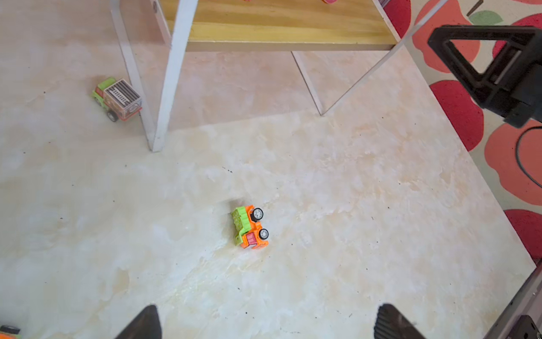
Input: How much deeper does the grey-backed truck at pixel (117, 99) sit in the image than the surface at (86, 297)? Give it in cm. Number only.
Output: 4.2
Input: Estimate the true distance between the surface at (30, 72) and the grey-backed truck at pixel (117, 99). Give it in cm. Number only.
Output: 10.0
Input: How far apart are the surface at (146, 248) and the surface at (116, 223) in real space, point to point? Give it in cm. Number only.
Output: 3.7
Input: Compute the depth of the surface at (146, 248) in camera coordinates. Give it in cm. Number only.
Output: 29.6
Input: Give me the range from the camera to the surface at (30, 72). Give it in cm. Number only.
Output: 30.5
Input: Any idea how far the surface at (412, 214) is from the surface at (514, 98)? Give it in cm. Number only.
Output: 29.4
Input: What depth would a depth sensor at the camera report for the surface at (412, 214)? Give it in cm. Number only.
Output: 50.0
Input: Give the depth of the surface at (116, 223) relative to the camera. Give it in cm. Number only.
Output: 29.1
